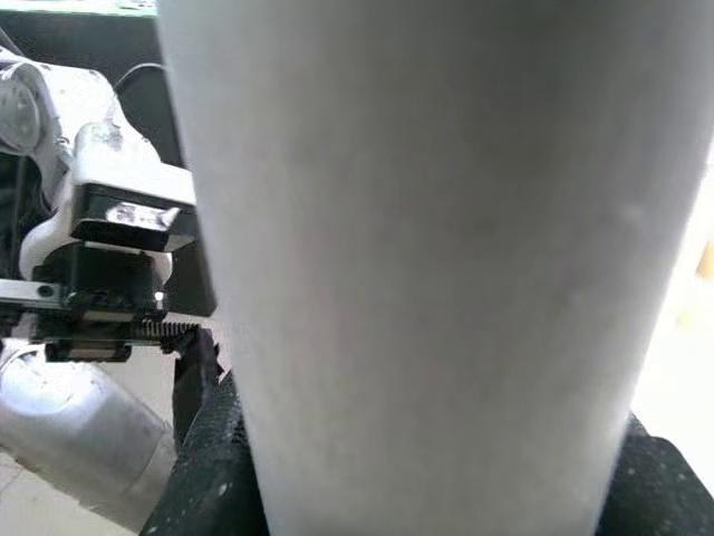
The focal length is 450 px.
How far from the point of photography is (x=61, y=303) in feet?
0.576

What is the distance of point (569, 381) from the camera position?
0.052m

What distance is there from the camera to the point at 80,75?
25.7 cm

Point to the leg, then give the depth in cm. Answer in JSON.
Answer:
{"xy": [423, 256], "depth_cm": 4.6}

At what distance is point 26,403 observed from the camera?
0.266 meters

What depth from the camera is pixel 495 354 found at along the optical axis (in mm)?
49

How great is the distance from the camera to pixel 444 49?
0.040 meters

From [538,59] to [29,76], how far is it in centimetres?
28.3

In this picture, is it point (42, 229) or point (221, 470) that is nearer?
point (221, 470)

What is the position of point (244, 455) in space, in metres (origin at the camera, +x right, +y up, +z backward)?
(-0.016, -0.027, -0.064)

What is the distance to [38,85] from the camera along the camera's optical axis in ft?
0.764

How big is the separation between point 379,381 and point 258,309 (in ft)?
0.058

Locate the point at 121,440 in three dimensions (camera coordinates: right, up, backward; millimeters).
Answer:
(-159, -118, -299)

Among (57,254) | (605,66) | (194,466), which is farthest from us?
(57,254)

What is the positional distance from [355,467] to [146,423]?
1.022 feet

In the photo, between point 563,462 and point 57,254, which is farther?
point 57,254

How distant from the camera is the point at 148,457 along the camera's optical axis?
0.311 meters
